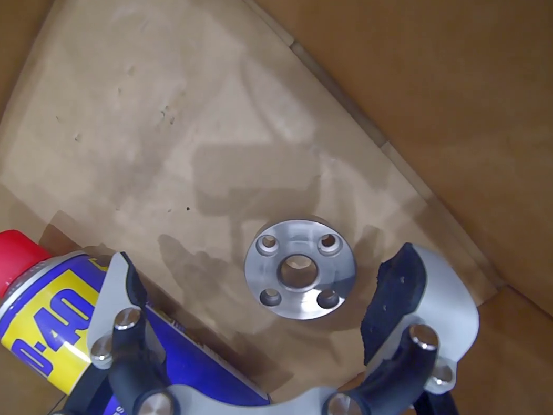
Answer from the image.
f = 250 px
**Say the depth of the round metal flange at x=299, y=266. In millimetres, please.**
137 mm

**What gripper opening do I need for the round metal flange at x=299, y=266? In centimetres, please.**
5.4 cm

